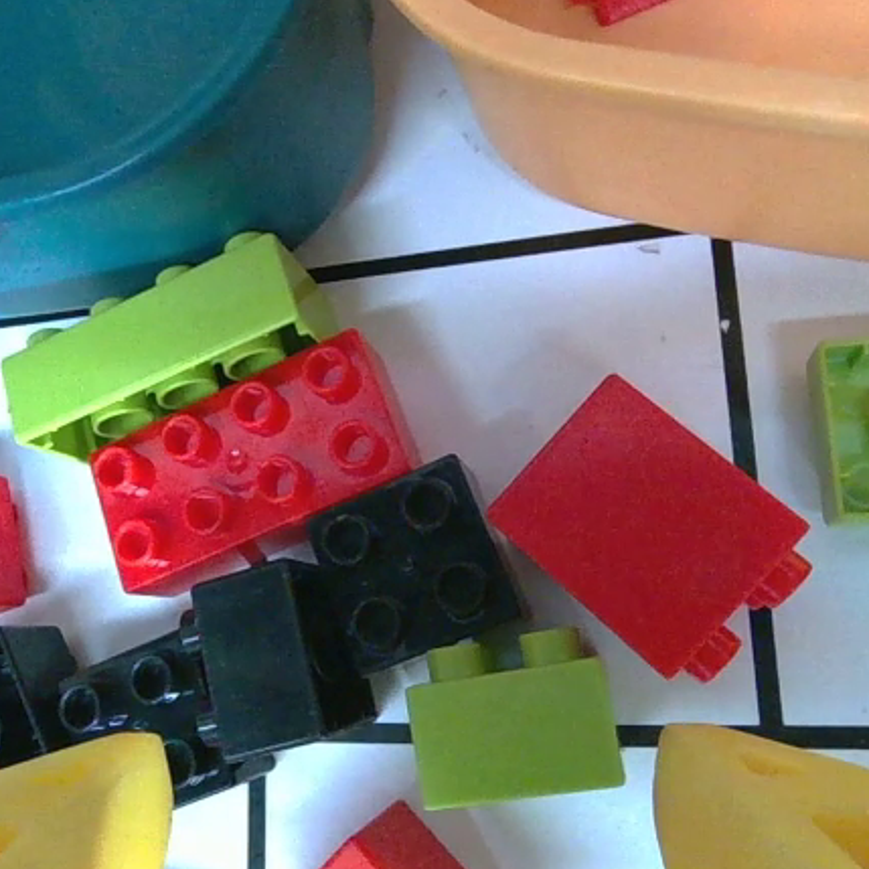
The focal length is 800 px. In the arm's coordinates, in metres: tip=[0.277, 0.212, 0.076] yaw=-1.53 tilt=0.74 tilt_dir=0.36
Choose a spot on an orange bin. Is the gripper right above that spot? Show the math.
Orange bin: pixel (851, 120)
Where the gripper would land: (467, 745)
Offset right in the image ≈ 0.056 m
Offset up in the image ≈ 0.074 m
Image right, in the arm's axes = (cos(yaw), sin(yaw)) = (cos(-1.53), sin(-1.53)) = (0.041, -0.999)
Image up, in the arm's axes = (-sin(yaw), cos(yaw)) = (0.999, 0.041)
Move = offset right × image right + offset up × image up = 0.056 × (0.041, -0.999) + 0.074 × (0.999, 0.041) = (0.076, -0.053) m
Target = tip + move = (0.277, 0.212) + (0.076, -0.053) = (0.353, 0.159) m
Distance to move = √(0.076² + (-0.053)²) = 0.093 m
Lined up (within 0.02 m)? 0.093 ≥ 0.02, so no
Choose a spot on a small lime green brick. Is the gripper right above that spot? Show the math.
Small lime green brick: pixel (509, 734)
Where the gripper would land: (467, 745)
Offset right in the image ≈ 0.007 m
Offset up in the image ≈ 0.002 m
Image right, in the arm's axes = (cos(yaw), sin(yaw)) = (cos(-1.53), sin(-1.53)) = (0.041, -0.999)
Image up, in the arm's axes = (-sin(yaw), cos(yaw)) = (0.999, 0.041)
Move = offset right × image right + offset up × image up = 0.007 × (0.041, -0.999) + 0.002 × (0.999, 0.041) = (0.002, -0.007) m
Target = tip + move = (0.277, 0.212) + (0.002, -0.007) = (0.279, 0.205) m
Distance to move = √(0.002² + (-0.007)²) = 0.007 m
Lined up (within 0.02 m)? 0.007 < 0.02, so yes
